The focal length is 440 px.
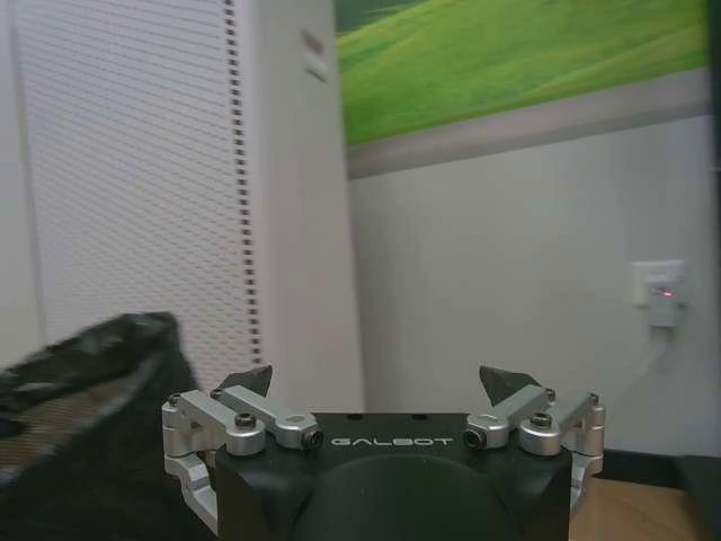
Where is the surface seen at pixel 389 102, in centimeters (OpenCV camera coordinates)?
(8.3, -41.2, 104.5)

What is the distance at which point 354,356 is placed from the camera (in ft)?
2.671

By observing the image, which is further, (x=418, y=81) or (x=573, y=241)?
(x=418, y=81)

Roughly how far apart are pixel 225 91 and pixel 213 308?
30.0 centimetres

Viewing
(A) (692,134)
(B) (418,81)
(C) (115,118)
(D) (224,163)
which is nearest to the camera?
(D) (224,163)

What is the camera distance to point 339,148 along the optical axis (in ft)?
2.644

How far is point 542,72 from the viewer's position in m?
0.891

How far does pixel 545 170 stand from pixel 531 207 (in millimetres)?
80

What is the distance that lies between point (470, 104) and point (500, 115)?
7.2cm

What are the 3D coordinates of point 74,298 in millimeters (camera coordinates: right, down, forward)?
(-498, 41, 782)

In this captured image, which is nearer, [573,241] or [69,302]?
[69,302]

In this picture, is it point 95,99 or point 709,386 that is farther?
point 709,386

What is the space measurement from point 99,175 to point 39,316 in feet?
1.164

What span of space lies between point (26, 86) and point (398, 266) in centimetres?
82.6

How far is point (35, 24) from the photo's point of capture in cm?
78.9

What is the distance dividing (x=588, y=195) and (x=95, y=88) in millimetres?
916

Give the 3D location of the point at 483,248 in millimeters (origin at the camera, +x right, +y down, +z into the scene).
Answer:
(285, -58, 967)

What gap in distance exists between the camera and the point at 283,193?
2.089 ft

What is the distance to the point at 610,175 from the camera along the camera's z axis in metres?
0.849

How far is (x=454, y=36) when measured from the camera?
96.6 cm

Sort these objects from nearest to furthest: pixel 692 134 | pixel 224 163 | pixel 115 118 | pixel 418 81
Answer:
pixel 224 163 → pixel 115 118 → pixel 692 134 → pixel 418 81

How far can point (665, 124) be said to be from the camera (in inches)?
31.66

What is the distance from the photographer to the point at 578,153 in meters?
0.871
